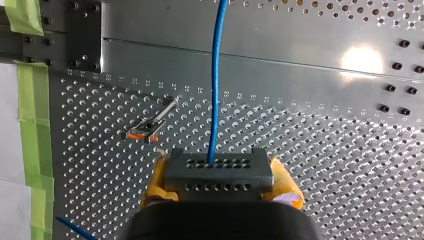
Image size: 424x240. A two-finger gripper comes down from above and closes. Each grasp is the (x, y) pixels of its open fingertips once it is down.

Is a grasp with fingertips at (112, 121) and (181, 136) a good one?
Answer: Yes

